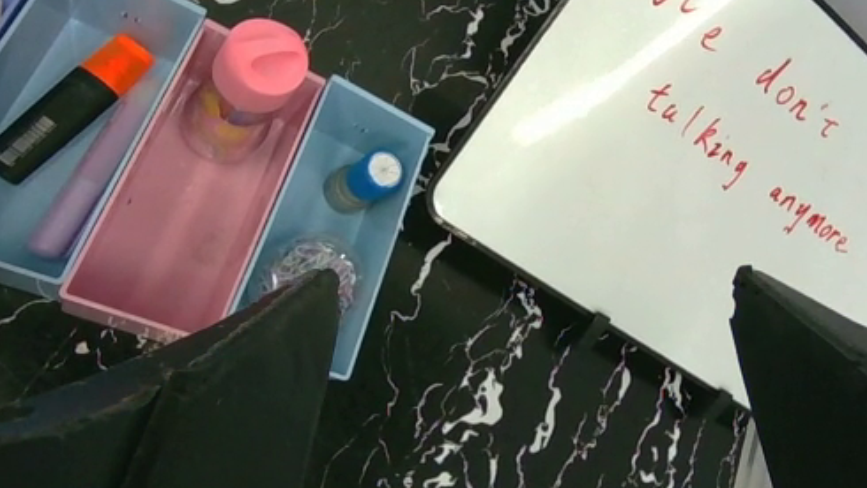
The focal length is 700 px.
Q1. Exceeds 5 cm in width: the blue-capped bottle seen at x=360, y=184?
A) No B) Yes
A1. A

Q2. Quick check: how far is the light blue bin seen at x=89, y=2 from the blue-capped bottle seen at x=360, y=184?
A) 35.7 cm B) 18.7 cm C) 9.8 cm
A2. B

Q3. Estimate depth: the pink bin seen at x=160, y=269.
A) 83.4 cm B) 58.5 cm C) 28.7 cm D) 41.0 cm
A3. D

